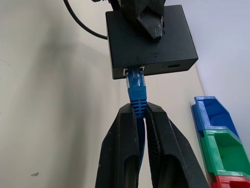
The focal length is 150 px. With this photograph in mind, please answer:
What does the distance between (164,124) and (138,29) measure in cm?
6.8

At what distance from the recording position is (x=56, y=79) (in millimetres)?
208

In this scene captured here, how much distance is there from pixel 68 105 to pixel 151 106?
5.66 inches

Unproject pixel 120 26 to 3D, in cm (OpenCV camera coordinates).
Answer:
(-0.2, -4.7, 10.7)

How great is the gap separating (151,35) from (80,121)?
148 millimetres

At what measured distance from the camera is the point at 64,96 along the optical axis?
203 millimetres

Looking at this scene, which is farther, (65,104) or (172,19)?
(65,104)

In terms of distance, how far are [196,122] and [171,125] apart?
0.470 meters

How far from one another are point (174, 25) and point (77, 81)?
161 millimetres

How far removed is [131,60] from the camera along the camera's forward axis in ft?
0.330

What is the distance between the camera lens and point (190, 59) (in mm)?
104

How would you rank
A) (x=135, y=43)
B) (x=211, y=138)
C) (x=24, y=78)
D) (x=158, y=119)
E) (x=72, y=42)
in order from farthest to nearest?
1. (x=211, y=138)
2. (x=72, y=42)
3. (x=24, y=78)
4. (x=135, y=43)
5. (x=158, y=119)

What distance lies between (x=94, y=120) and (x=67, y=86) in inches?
2.40

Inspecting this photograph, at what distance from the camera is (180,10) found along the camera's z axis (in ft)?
0.420

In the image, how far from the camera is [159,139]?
2.53 inches

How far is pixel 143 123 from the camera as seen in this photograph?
9.0 cm

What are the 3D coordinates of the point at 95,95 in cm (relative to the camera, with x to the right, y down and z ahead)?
(-4.3, 0.3, 24.5)

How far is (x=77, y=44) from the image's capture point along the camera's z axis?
266 millimetres

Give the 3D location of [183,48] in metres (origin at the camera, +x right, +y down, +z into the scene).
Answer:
(0.042, -0.031, 0.106)

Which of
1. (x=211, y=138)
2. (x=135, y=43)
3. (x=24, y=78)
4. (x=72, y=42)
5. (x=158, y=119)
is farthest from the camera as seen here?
(x=211, y=138)

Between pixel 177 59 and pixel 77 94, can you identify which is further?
pixel 77 94

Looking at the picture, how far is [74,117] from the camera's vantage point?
7.90 inches

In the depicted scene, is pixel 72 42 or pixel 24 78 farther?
pixel 72 42
